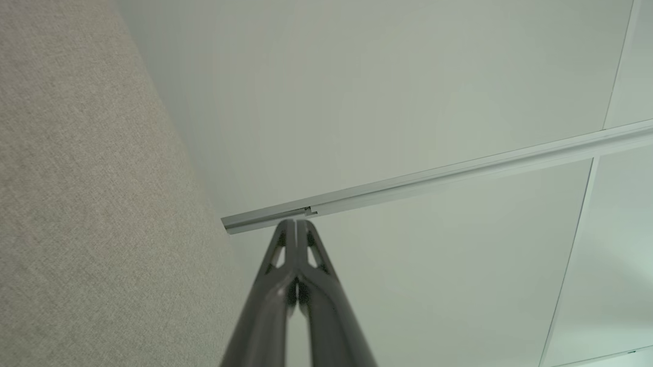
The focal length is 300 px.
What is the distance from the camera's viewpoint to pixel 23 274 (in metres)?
0.14

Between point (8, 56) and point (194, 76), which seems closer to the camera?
point (8, 56)

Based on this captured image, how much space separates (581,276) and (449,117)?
83.5 centimetres

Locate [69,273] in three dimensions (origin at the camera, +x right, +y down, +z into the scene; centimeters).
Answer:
(-15.8, 5.5, 16.2)

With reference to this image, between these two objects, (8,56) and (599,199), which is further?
(599,199)

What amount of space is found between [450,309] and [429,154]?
2.114ft

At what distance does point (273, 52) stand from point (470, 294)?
993 mm

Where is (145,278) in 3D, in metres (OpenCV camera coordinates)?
(-0.151, 0.079, 0.229)

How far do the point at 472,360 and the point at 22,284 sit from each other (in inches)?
60.29

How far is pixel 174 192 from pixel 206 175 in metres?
0.41

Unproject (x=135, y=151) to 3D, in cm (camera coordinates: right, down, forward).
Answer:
(-18.3, -3.2, 27.0)

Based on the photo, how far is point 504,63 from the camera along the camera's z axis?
662 millimetres

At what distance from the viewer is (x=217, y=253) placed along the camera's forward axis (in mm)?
398

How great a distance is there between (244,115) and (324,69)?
7.95 inches

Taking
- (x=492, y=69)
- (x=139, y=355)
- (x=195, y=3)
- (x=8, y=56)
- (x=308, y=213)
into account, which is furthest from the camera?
(x=308, y=213)

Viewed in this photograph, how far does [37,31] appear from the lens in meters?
0.19

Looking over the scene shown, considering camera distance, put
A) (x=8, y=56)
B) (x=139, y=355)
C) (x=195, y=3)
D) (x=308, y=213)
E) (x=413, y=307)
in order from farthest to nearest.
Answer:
1. (x=413, y=307)
2. (x=308, y=213)
3. (x=195, y=3)
4. (x=139, y=355)
5. (x=8, y=56)

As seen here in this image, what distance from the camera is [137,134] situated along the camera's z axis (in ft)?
0.93

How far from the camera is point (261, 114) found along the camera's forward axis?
672 millimetres

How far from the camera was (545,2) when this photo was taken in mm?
608

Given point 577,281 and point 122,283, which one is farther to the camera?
point 577,281

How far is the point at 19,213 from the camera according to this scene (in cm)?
14.2

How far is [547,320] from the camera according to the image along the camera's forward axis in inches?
45.86
